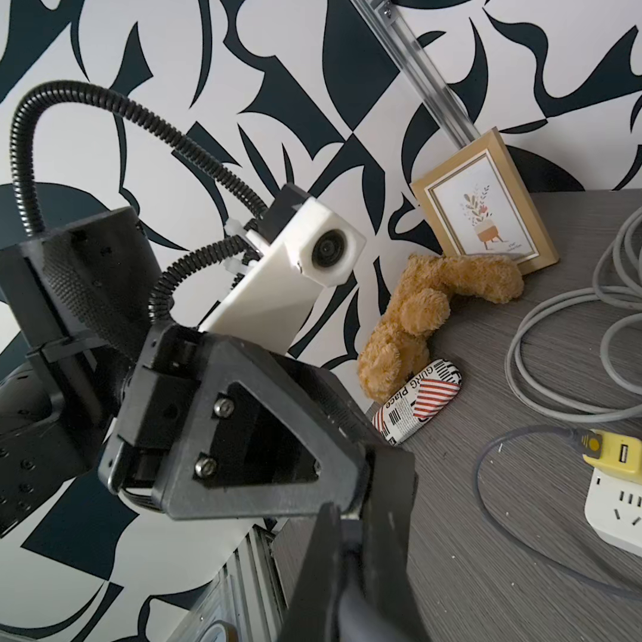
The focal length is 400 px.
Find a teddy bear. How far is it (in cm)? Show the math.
Position in the image: (478, 275)
Endpoints: (358, 360), (491, 255)
Apparent size = sqrt((491 - 358)^2 + (360 - 255)^2) = 169 px
True size ≈ 24.3 cm
Depth = focal length * true size / apparent size = 400 * 24.3 / 169 = 57.5 cm
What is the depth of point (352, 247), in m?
0.19
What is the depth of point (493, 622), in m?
0.36
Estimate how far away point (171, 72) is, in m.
0.53
